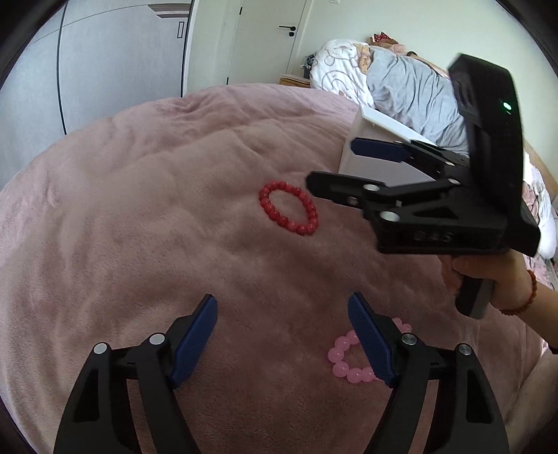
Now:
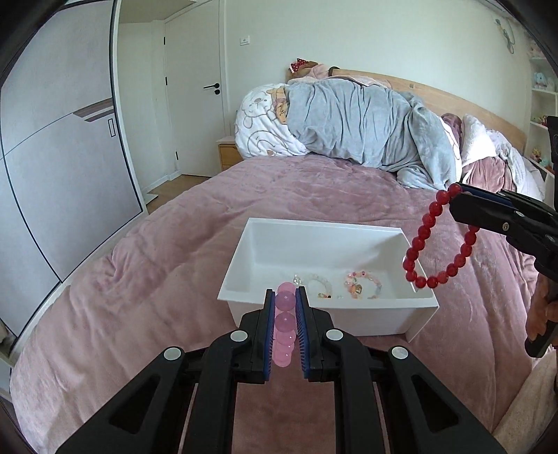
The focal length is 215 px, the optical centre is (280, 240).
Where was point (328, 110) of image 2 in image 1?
[405, 79]
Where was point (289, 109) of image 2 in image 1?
[372, 64]
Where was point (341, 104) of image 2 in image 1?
[417, 80]
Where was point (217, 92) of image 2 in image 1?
[291, 34]
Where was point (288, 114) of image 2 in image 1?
[369, 68]
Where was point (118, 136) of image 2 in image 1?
[184, 39]
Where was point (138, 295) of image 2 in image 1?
[217, 125]
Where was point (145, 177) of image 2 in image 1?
[189, 92]
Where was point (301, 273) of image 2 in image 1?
hidden
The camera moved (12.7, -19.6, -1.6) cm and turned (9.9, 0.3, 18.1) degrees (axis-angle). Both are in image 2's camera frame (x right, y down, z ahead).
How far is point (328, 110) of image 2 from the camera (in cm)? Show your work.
In image 1: (405, 79)
Lens distortion: too large to triangulate
Estimated depth ≈ 81.8 cm
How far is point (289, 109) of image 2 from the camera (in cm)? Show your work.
In image 1: (372, 64)
Lens distortion: too large to triangulate
Estimated depth ≈ 83.7 cm
